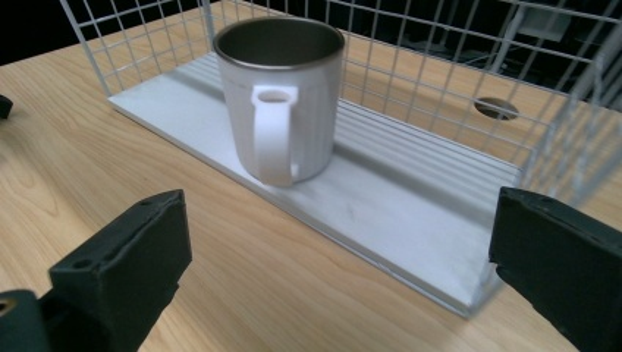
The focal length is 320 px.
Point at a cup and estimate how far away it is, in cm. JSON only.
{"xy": [279, 53], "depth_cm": 25.1}
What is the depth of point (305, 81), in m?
0.19
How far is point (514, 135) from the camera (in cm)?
33.3
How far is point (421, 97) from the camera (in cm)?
38.3
